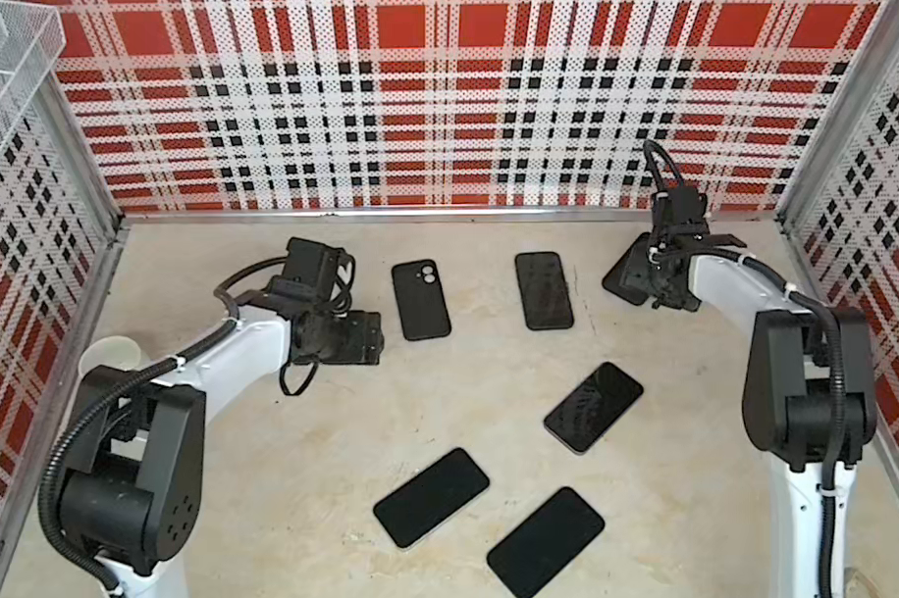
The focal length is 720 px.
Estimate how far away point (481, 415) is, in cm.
99.1
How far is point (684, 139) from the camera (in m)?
1.18
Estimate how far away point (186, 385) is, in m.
0.54
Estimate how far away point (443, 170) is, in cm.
124.0
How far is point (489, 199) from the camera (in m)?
1.28
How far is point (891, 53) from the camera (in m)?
0.99
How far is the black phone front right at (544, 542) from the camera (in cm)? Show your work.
Physical size ≈ 14.2 cm
Opposite edges: (504, 583), (584, 502)
Size in pixels = √((584 − 504)² + (583 − 502)²) = 114 px
Distance = focal length × physical size ÷ size in pixels = 720 × 14.2 ÷ 114 = 89.7 cm
